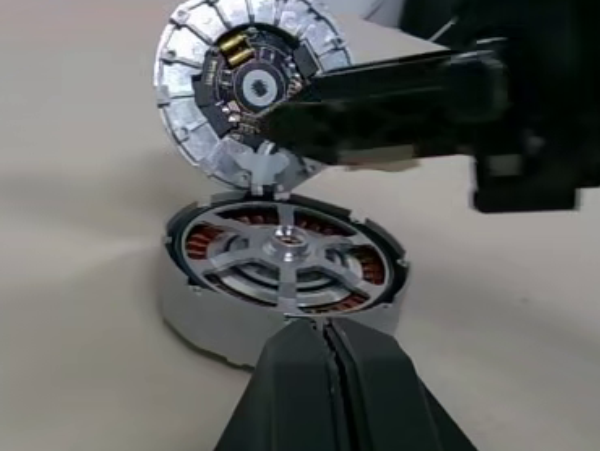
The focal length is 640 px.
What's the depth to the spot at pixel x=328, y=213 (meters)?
0.266
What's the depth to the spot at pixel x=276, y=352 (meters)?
0.080
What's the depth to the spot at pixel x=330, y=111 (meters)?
0.202
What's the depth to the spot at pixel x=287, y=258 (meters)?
0.238
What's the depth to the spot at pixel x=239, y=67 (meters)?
0.271
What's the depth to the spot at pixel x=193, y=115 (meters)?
0.269
